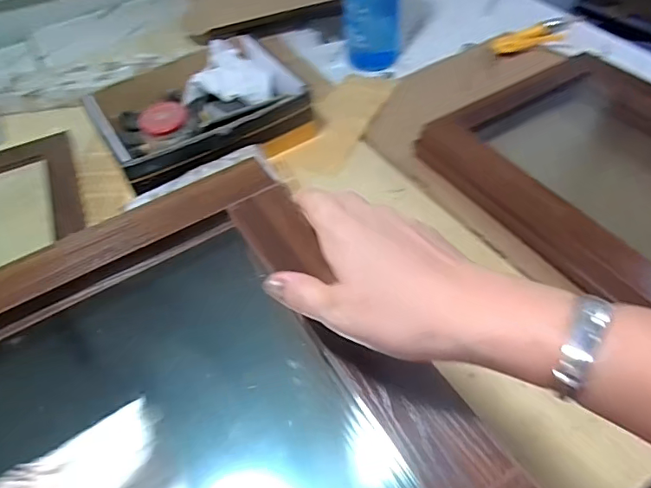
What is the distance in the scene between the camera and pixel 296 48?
1023mm

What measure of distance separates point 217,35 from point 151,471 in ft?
3.34

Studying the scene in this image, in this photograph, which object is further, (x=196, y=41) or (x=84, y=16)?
(x=84, y=16)

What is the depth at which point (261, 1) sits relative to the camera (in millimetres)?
1176

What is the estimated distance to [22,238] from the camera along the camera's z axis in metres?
0.76

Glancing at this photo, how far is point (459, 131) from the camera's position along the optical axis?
2.279ft

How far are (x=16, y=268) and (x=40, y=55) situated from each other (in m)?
0.94

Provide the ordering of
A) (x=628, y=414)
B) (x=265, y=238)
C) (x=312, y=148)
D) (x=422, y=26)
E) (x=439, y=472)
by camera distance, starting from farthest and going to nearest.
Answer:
(x=422, y=26), (x=312, y=148), (x=265, y=238), (x=439, y=472), (x=628, y=414)

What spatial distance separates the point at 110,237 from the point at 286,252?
0.462 feet

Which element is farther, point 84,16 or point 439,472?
point 84,16

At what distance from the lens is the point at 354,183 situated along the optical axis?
74.3 cm

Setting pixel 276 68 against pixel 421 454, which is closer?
pixel 421 454

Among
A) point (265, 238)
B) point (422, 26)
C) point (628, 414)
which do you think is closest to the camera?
point (628, 414)

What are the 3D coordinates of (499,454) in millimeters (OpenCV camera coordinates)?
(88, 106, 251)

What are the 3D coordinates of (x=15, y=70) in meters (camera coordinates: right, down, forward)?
(-0.633, -0.354, 1.013)

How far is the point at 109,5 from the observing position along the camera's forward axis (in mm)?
1197

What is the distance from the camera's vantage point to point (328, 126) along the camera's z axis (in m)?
0.83

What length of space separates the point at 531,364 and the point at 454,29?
108.3 cm

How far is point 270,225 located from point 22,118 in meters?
0.76

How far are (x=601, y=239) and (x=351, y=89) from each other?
0.51 meters

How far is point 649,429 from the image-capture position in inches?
7.54

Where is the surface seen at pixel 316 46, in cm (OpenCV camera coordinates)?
(-1.9, -41.1, 103.2)

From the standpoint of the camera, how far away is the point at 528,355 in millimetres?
204
